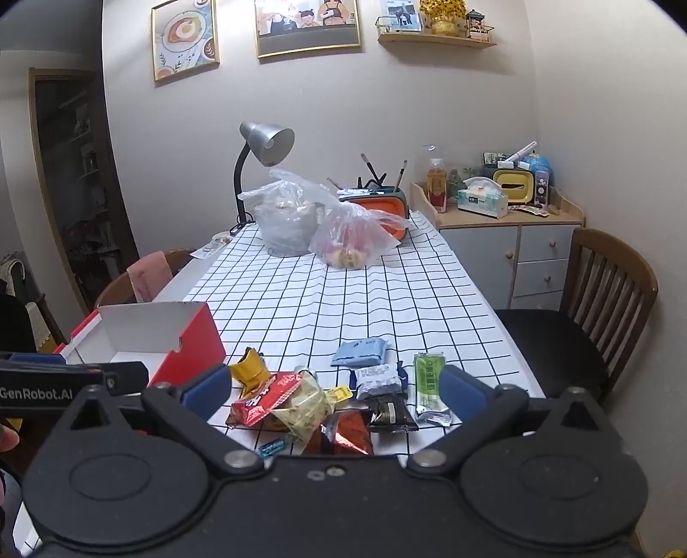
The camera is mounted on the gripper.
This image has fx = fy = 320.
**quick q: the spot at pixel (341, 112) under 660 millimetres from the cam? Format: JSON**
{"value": false}

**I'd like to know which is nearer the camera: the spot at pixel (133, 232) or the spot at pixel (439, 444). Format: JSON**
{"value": "spot at pixel (439, 444)"}

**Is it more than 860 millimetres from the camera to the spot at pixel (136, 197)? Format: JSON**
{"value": true}

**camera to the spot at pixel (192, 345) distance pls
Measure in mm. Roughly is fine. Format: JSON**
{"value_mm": 425}

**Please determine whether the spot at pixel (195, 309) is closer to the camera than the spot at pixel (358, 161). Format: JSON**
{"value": true}

